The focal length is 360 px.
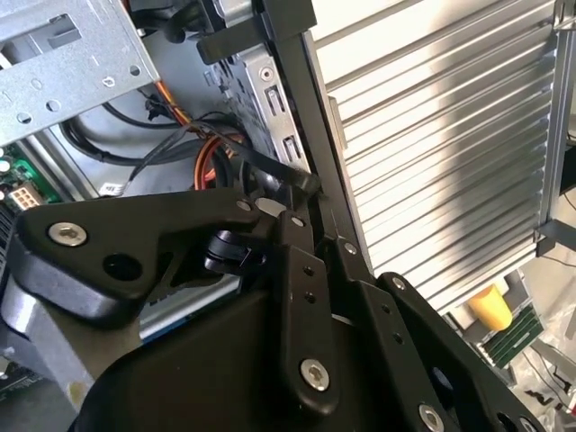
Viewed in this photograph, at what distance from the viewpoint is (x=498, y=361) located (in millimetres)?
828

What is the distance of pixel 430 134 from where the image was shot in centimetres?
40.6

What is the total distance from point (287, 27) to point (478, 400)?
130 millimetres

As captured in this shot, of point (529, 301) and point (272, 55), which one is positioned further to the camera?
point (529, 301)

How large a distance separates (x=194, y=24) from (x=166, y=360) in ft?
0.48

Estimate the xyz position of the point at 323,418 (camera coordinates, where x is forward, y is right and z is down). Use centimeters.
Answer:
(6.0, 0.6, 3.5)

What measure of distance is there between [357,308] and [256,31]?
10.4 cm

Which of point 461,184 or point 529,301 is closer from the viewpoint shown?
point 461,184

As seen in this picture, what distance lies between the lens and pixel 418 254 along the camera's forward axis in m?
0.49

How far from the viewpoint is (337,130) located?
156 mm

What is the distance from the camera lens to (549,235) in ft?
1.85

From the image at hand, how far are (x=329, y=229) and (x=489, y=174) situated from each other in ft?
1.39

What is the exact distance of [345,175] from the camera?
0.17m

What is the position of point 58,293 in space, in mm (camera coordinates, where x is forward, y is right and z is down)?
(64, -41, 14)

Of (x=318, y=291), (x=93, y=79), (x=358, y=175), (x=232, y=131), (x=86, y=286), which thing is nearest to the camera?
(x=86, y=286)

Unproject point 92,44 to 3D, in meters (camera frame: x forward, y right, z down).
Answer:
(0.120, -0.066, -0.058)

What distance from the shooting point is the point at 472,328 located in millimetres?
763

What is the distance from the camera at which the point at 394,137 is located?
387mm

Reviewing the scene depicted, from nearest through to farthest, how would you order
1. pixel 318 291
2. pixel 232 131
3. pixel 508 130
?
pixel 318 291 < pixel 232 131 < pixel 508 130

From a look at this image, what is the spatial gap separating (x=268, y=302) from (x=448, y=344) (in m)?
0.05

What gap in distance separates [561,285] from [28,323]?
215.3cm

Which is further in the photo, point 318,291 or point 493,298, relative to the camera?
point 493,298

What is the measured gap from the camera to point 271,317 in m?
0.08
